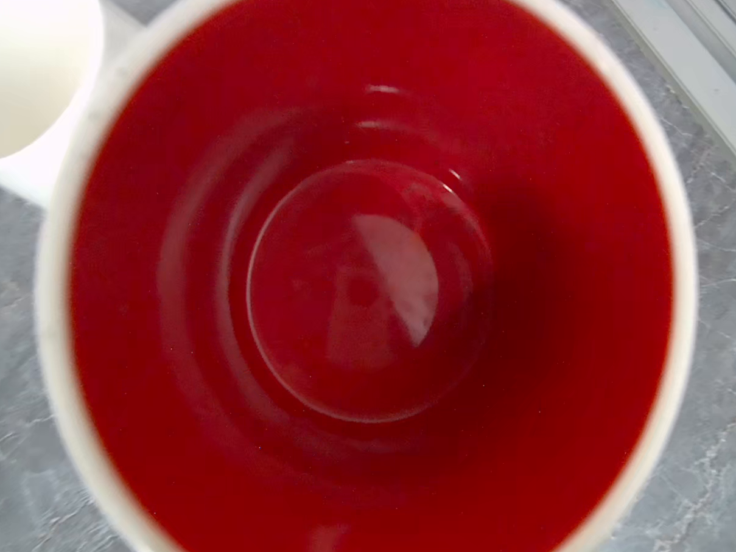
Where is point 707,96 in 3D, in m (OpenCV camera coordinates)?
(0.164, -0.081, 0.184)

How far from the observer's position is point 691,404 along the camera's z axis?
15.6 cm

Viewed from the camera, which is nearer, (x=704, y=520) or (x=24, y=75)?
(x=704, y=520)

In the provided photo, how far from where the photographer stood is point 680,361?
53 millimetres

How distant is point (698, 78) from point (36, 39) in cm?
30.2

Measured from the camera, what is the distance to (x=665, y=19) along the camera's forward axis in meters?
0.201

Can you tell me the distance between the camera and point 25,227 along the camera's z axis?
0.912 ft

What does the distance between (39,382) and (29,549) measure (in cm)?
7.8

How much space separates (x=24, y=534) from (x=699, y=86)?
0.400 meters

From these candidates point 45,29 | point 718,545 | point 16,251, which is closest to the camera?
point 718,545

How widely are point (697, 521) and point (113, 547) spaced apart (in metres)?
0.264

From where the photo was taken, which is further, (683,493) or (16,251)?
(16,251)

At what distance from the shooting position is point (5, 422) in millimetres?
251

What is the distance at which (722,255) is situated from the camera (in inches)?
6.40

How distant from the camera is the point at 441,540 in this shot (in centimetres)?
6.4

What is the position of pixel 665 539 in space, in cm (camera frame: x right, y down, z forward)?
(11.7, 9.7, 14.9)

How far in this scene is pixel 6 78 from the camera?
0.637ft

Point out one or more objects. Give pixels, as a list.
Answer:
- mug [365, 284]
